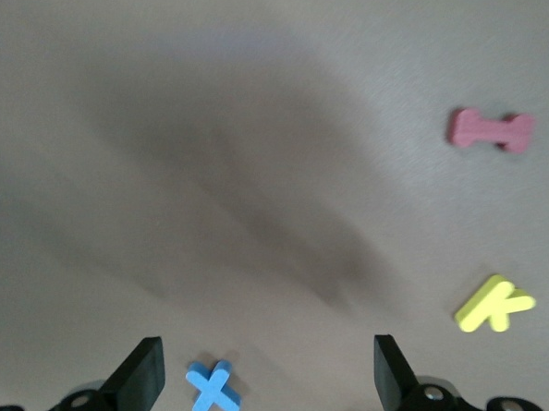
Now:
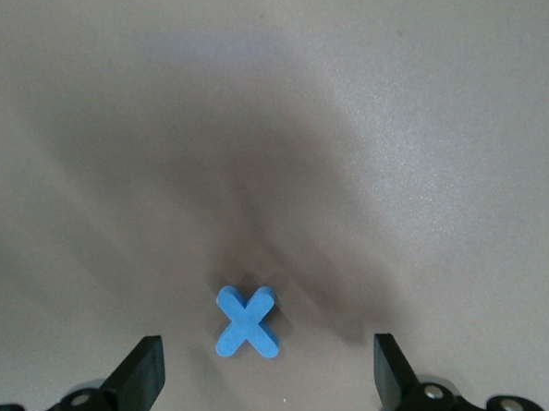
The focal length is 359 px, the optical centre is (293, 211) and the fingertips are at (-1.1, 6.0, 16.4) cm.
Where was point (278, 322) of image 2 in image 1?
[237, 386]
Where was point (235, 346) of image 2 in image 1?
[206, 408]
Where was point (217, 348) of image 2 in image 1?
[193, 410]
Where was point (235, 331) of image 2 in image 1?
[204, 397]
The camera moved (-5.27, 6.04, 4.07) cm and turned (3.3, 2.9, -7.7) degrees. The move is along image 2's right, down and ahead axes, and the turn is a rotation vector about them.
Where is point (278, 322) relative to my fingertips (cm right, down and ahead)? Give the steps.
Same point in image 1: (237, 386)
Lens distortion: small
Corrected for the turn = (237, 386) rotated by (-3.3, -2.9, 7.7) degrees = (191, 404)
Disparity in x = 191 − 278 = -87 px
Pixels from centre = 191 − 293 = -102 px
Depth = (focal length × move right − pixels from centre × move ahead) ÷ disparity = (359 × (-5.27) − (-102) × 4.07) ÷ (-87) = (-1891.93 − (-415.14)) ÷ (-87) = -1476.79 ÷ (-87) = 17.0 cm
Right of the camera = (x − centre x) × depth ÷ focal length = (278 − 293) × 17.0 ÷ 359 = -0.7 cm
Down from the camera = (y − centre y) × depth ÷ focal length = (322 − 211) × 17.0 ÷ 359 = 5.3 cm
Offset = (right, down, depth) − fingertips = (-0.7, 5.3, 17.0) − (-1.1, 6.0, 16.4) = (0.4, -0.7, 0.6) cm
Would the fingertips close on that exact spot? maybe
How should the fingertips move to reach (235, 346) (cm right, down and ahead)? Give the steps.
Same point in image 1: (206, 408)
Lens distortion: small
Corrected for the turn = (206, 408) rotated by (-3.3, -2.9, 7.7) degrees = (155, 424)
Disparity in x = 155 − 235 = -80 px
Pixels from centre = 155 − 293 = -138 px
Depth = (focal length × move right − pixels from centre × move ahead) ÷ disparity = (359 × (-5.27) − (-138) × 4.07) ÷ (-80) = (-1891.93 − (-561.66)) ÷ (-80) = -1330.27 ÷ (-80) = 16.6 cm
Right of the camera = (x − centre x) × depth ÷ focal length = (235 − 293) × 16.6 ÷ 359 = -2.7 cm
Down from the camera = (y − centre y) × depth ÷ focal length = (346 − 211) × 16.6 ÷ 359 = 6.2 cm
Offset = (right, down, depth) − fingertips = (-2.7, 6.2, 16.6) − (-1.1, 6.0, 16.4) = (-1.6, 0.2, 0.2) cm
Would the fingertips close on that exact spot? yes
